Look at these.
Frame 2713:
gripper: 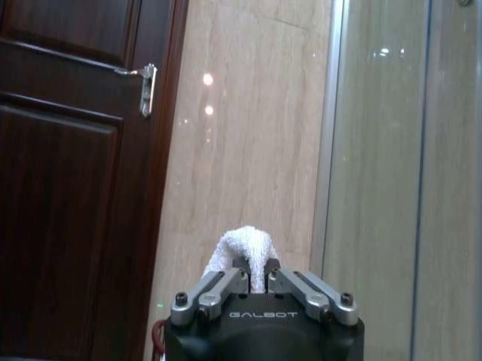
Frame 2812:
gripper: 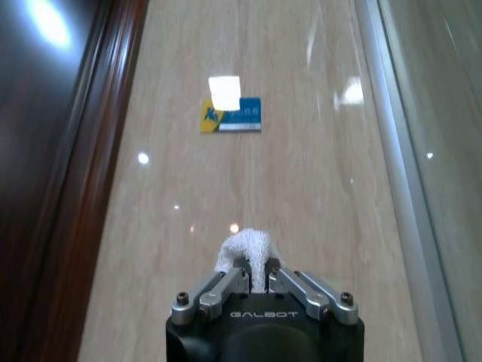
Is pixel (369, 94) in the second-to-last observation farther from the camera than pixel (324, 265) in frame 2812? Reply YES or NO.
YES
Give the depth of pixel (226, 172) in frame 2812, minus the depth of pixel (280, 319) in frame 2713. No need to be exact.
0.35 m
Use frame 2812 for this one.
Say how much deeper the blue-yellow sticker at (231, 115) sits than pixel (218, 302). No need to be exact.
about 0.39 m
